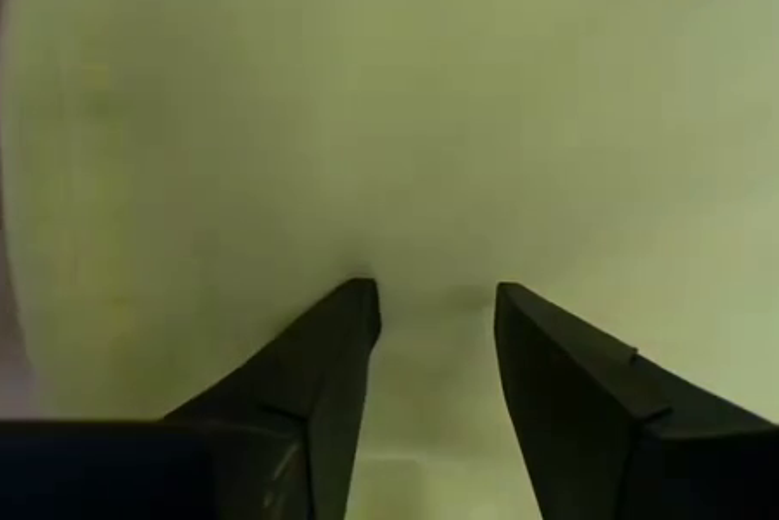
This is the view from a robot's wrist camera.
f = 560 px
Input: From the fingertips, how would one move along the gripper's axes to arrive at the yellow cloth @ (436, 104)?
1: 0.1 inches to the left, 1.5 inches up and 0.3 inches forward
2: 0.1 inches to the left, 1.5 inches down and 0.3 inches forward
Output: 1
